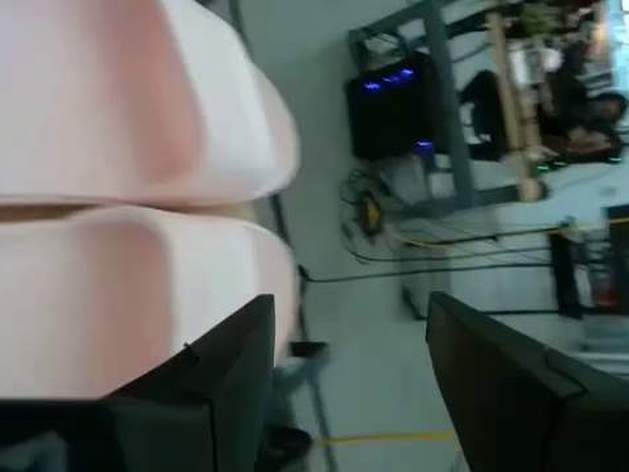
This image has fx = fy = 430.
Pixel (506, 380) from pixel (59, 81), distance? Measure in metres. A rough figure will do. 0.17 m
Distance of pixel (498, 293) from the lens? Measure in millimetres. 3213 mm
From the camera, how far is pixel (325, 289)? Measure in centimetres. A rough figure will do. 208 cm
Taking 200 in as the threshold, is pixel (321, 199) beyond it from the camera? No
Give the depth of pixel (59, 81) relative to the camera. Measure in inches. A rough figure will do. 6 in
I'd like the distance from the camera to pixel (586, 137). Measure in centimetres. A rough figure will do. 256 cm
